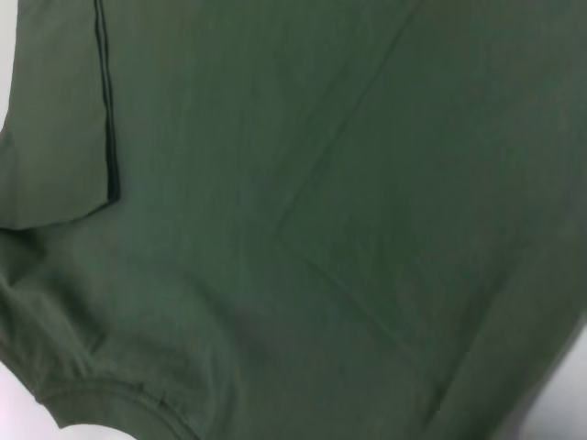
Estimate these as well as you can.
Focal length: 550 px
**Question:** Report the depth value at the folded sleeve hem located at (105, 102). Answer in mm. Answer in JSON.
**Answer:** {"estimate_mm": 381}

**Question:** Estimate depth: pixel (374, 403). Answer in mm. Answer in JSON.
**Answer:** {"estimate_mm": 230}

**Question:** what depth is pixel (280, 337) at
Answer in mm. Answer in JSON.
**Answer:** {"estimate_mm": 265}

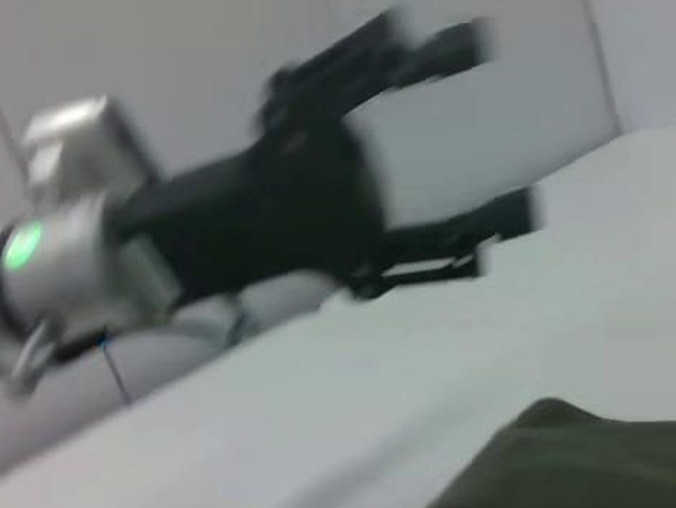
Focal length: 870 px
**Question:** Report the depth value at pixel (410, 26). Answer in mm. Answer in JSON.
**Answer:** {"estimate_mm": 1081}

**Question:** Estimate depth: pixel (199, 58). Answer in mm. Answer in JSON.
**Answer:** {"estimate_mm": 946}

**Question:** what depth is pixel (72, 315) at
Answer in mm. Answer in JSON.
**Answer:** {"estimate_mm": 408}

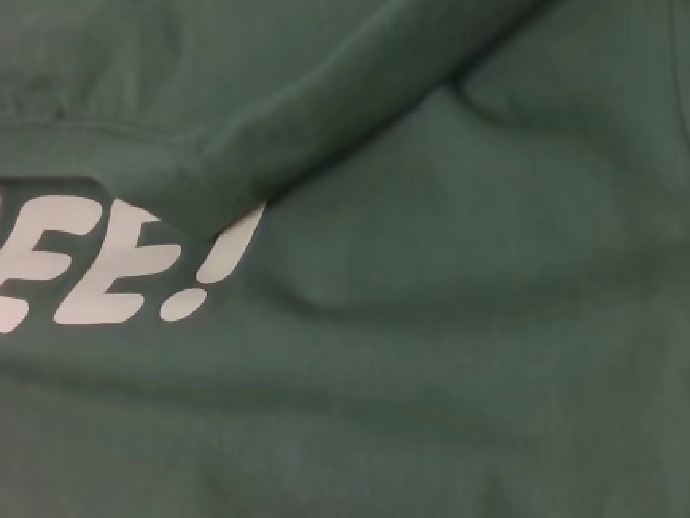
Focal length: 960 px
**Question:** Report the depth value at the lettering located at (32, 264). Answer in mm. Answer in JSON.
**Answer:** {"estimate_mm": 321}

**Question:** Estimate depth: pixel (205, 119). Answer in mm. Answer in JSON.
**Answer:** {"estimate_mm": 306}

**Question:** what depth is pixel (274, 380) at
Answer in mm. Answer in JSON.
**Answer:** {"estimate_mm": 259}

